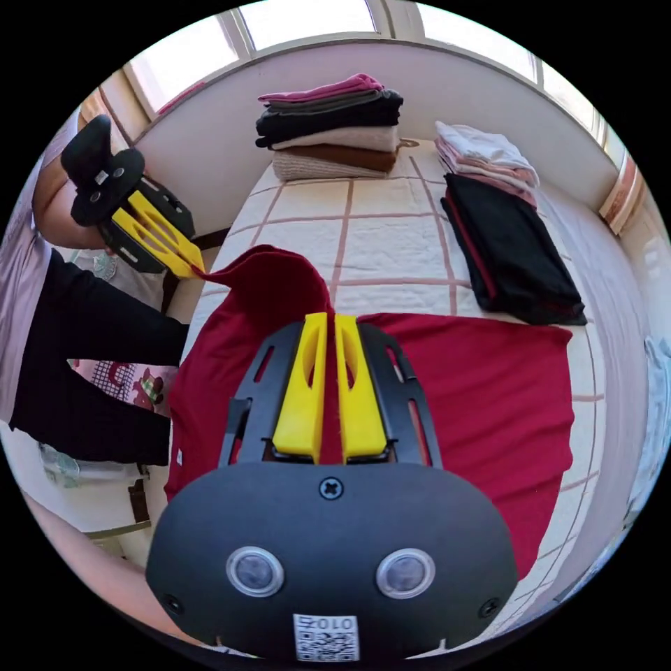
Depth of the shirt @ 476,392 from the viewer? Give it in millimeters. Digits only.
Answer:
237
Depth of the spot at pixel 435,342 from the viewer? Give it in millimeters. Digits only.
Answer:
273
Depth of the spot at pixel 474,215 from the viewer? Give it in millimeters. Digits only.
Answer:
261
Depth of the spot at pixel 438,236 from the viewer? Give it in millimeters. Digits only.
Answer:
338
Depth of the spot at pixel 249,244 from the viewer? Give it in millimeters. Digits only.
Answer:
404
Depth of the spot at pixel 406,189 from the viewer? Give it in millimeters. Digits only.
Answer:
402
